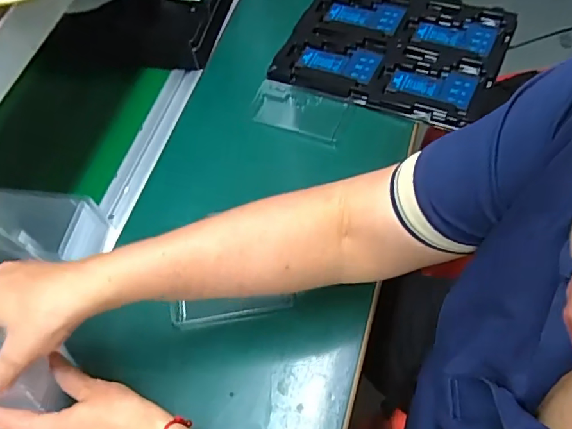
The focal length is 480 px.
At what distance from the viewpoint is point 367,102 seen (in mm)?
627

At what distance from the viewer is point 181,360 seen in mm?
495

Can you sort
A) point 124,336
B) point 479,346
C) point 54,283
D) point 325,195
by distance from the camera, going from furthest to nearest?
point 124,336
point 325,195
point 54,283
point 479,346

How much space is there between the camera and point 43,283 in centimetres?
34.8

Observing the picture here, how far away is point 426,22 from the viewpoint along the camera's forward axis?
0.693 meters

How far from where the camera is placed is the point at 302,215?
391 millimetres

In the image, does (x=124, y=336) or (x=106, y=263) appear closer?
(x=106, y=263)

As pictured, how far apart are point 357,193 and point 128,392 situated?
0.829 ft

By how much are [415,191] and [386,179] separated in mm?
41

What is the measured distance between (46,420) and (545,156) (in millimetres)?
395

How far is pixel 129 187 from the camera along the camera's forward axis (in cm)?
60.6

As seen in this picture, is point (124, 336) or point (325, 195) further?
point (124, 336)

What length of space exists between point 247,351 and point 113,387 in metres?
0.151

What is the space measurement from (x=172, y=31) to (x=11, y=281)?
44.8 centimetres

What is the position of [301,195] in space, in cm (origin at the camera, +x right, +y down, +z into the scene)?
(1.3, -1.3, 41.2)

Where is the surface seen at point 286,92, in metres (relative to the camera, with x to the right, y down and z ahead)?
(0.002, -0.151, 0.651)

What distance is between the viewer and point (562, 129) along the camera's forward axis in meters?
0.253

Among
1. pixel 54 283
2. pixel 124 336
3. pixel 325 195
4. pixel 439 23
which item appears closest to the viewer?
pixel 54 283

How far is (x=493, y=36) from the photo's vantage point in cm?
66.4

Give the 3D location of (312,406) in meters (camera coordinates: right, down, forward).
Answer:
(0.025, 0.180, 0.429)

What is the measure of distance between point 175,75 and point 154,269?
411 millimetres

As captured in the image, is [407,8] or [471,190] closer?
[471,190]

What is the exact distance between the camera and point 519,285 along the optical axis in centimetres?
26.3
